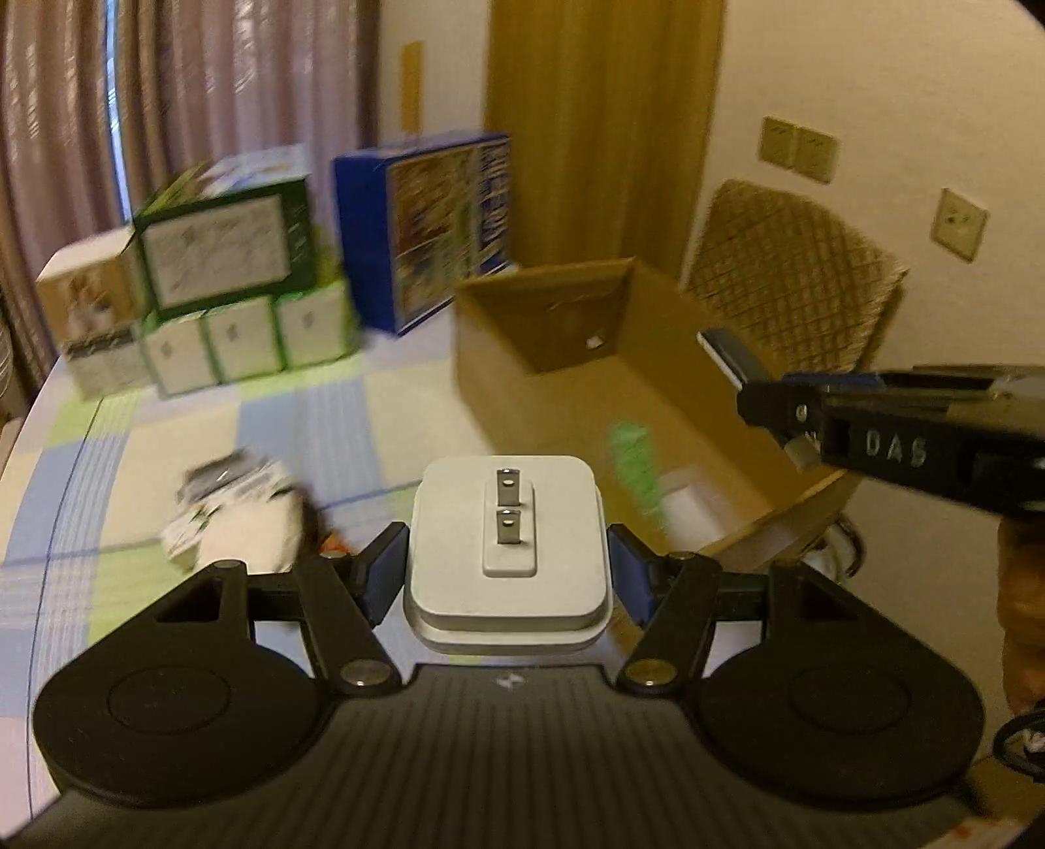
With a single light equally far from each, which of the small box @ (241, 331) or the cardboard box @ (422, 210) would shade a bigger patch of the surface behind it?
the cardboard box

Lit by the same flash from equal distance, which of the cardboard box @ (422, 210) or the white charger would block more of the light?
the cardboard box

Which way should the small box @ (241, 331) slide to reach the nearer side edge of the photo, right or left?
left

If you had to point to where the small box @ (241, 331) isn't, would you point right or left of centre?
right

